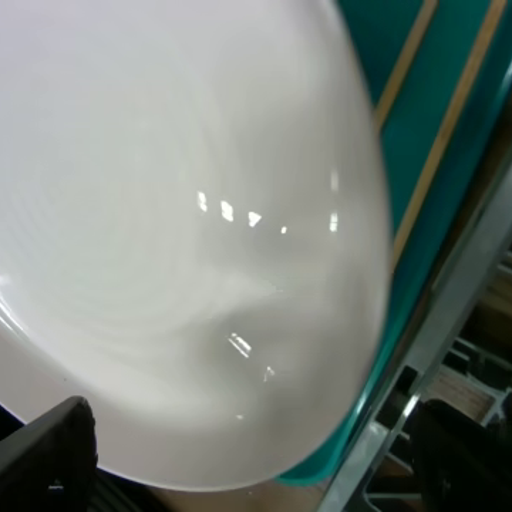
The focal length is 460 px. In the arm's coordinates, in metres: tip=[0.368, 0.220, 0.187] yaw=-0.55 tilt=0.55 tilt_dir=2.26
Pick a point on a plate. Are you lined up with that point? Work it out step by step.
Plate: at (113, 192)
Where the gripper would land: (298, 375)
Gap right in the image ~ -0.053 m
Gap up in the image ~ 0.041 m
Image right, in the arm's axes = (cos(yaw), sin(yaw)) = (cos(-0.55), sin(-0.55)) = (0.853, -0.523)
Image up, in the arm's axes = (-sin(yaw), cos(yaw)) = (0.523, 0.853)
Move = gap right * image right + gap up * image up = -0.053 * (0.853, -0.523) + 0.041 * (0.523, 0.853) = (-0.024, 0.063) m
Target = tip + move = (0.368, 0.220) + (-0.024, 0.063) = (0.344, 0.283) m
Length of the move = sqrt((-0.024)**2 + 0.063**2) = 0.067 m
Lined up (within 0.02 m)? 0.067 >= 0.02, so no
